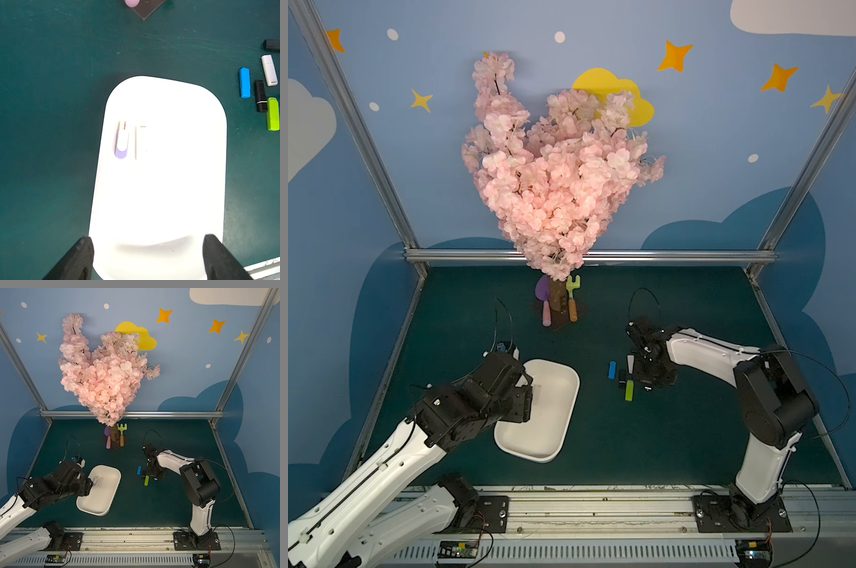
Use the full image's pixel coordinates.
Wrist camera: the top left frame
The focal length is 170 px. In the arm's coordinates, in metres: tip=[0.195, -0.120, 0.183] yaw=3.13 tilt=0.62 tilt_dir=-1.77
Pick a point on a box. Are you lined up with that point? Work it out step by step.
Box: pixel (158, 201)
Going straight down, the gripper lands at: (135, 188)
Offset right in the image ≈ 0.037 m
Offset up in the image ≈ -0.019 m
Image right, in the arm's axes = (cos(yaw), sin(yaw)) = (cos(3.13), sin(3.13)) = (-1.000, 0.012)
Image up, in the arm's axes = (-sin(yaw), cos(yaw)) = (-0.012, -1.000)
Move = offset right · image right + offset up · image up = 0.037 · (-1.000, 0.012) + (-0.019) · (-0.012, -1.000) = (-0.037, 0.019) m
Target = tip + move = (0.195, -0.120) + (-0.037, 0.019) = (0.158, -0.101) m
Length of the move = √((-0.037)² + 0.019²) = 0.042 m
Lined up (within 0.02 m)? 0.042 ≥ 0.02, so no
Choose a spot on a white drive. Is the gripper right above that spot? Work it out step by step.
White drive: pixel (142, 141)
Going straight down, the gripper lands at: (135, 188)
Offset right in the image ≈ 0.011 m
Offset up in the image ≈ 0.069 m
Image right, in the arm's axes = (cos(yaw), sin(yaw)) = (cos(3.13), sin(3.13)) = (-1.000, 0.012)
Image up, in the arm's axes = (-sin(yaw), cos(yaw)) = (-0.012, -1.000)
Move = offset right · image right + offset up · image up = 0.011 · (-1.000, 0.012) + 0.069 · (-0.012, -1.000) = (-0.012, -0.069) m
Target = tip + move = (0.195, -0.120) + (-0.012, -0.069) = (0.183, -0.189) m
Length of the move = √((-0.012)² + (-0.069)²) = 0.070 m
Lined up (within 0.02 m)? 0.070 ≥ 0.02, so no
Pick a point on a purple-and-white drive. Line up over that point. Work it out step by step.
Purple-and-white drive: pixel (121, 141)
Going straight down, the gripper lands at: (135, 188)
Offset right in the image ≈ -0.023 m
Offset up in the image ≈ 0.068 m
Image right, in the arm's axes = (cos(yaw), sin(yaw)) = (cos(3.13), sin(3.13)) = (-1.000, 0.012)
Image up, in the arm's axes = (-sin(yaw), cos(yaw)) = (-0.012, -1.000)
Move = offset right · image right + offset up · image up = -0.023 · (-1.000, 0.012) + 0.068 · (-0.012, -1.000) = (0.022, -0.068) m
Target = tip + move = (0.195, -0.120) + (0.022, -0.068) = (0.217, -0.188) m
Length of the move = √(0.022² + (-0.068)²) = 0.071 m
Lined up before moving (within 0.02 m)? 0.071 ≥ 0.02, so no
